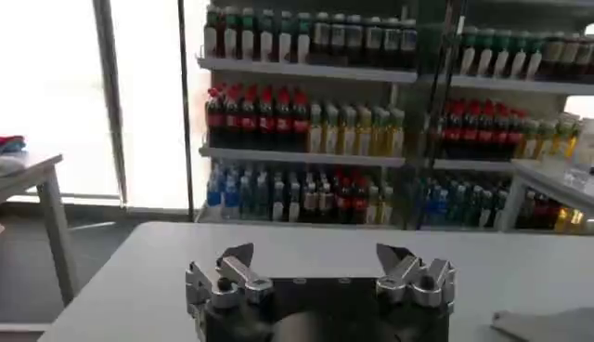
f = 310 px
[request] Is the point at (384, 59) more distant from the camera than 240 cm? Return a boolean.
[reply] False
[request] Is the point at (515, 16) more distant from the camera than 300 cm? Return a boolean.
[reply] False
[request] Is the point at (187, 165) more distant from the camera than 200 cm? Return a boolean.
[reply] False
